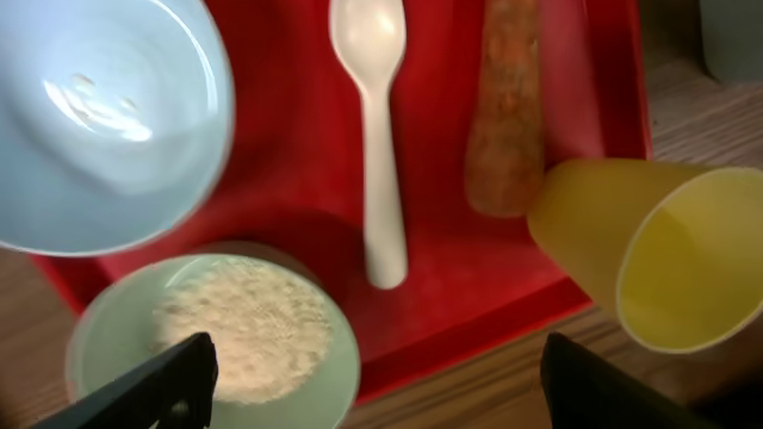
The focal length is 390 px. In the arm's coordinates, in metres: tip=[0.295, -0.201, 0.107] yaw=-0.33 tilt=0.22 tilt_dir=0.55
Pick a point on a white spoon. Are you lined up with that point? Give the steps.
White spoon: at (366, 22)
Where the gripper would land: (350, 219)
Offset right in the image: about 0.007 m
Offset up in the image: about 0.092 m
Image right, in the arm's axes = (cos(yaw), sin(yaw)) = (cos(-0.33), sin(-0.33)) = (0.946, -0.324)
Image up, in the arm's axes = (-sin(yaw), cos(yaw)) = (0.324, 0.946)
Move = offset right * image right + offset up * image up = 0.007 * (0.946, -0.324) + 0.092 * (0.324, 0.946) = (0.036, 0.085) m
Goal = tip + move = (0.295, -0.201) + (0.036, 0.085) = (0.331, -0.116) m
Length of the move = sqrt(0.036^2 + 0.085^2) = 0.092 m
Lined up (within 0.02 m)? 0.092 >= 0.02, so no
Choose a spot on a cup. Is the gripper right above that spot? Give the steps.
Cup: at (671, 293)
Where the gripper would land: (350, 219)
Offset right in the image: about 0.139 m
Offset up in the image: about -0.021 m
Image right, in the arm's axes = (cos(yaw), sin(yaw)) = (cos(-0.33), sin(-0.33)) = (0.946, -0.324)
Image up, in the arm's axes = (-sin(yaw), cos(yaw)) = (0.324, 0.946)
Move = offset right * image right + offset up * image up = 0.139 * (0.946, -0.324) + (-0.021) * (0.324, 0.946) = (0.125, -0.065) m
Goal = tip + move = (0.295, -0.201) + (0.125, -0.065) = (0.420, -0.266) m
Length of the move = sqrt(0.125^2 + (-0.065)^2) = 0.141 m
Lined up (within 0.02 m)? 0.141 >= 0.02, so no
